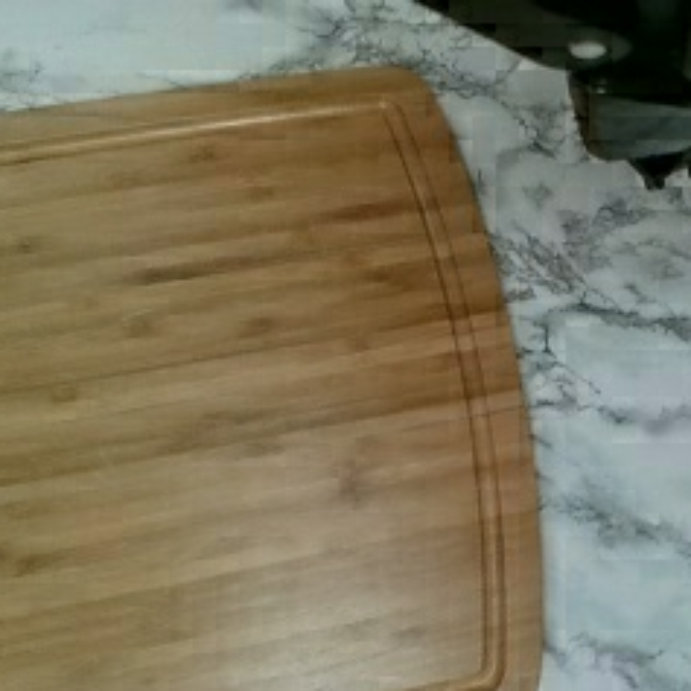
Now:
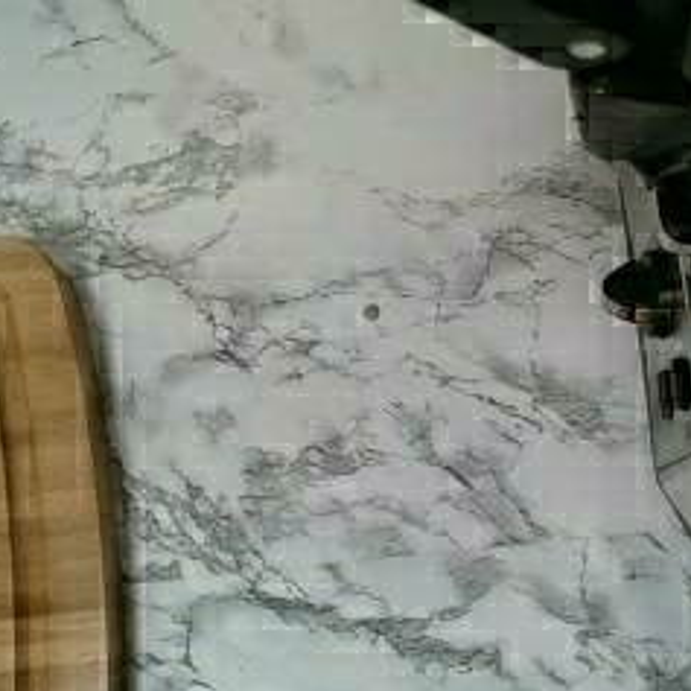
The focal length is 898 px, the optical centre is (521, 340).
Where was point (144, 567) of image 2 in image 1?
[509, 292]
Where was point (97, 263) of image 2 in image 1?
[438, 87]
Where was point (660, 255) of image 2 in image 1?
out of view
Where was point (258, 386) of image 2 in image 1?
[562, 167]
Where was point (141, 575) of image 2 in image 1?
[509, 297]
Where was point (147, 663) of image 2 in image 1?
[522, 353]
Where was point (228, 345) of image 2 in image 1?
[537, 140]
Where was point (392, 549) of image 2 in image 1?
[669, 273]
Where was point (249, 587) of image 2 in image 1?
[579, 302]
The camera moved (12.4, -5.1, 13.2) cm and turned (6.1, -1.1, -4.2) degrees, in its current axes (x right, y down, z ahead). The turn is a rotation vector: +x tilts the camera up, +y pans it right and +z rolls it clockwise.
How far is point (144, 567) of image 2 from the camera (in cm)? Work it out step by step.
Same point in image 1: (509, 292)
Lens distortion: small
Corrected for the turn = (509, 292) rotated by (-6.1, 1.1, 4.2) degrees = (526, 387)
Parallax in x = 526 - 144 = 382 px
Pixels from centre = 526 - 521 = 5 px
Depth = (focal length · move right - pixels from centre · move ahead) / parallax = (898 · 12.4 - 5 · 13.2) / 382 = (11135.2 - 66) / 382 = 11069.2 / 382 = 29.0 cm
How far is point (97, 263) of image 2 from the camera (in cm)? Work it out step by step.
Same point in image 1: (438, 87)
Lens distortion: small
Corrected for the turn = (438, 87) rotated by (-6.1, 1.1, 4.2) degrees = (472, 183)
Parallax in x = 472 - 97 = 375 px
Pixels from centre = 472 - 521 = -49 px
Depth = (focal length · move right - pixels from centre · move ahead) / parallax = (898 · 12.4 - (-49) · 13.2) / 375 = (11135.2 - (-646.8)) / 375 = 11782 / 375 = 31.4 cm
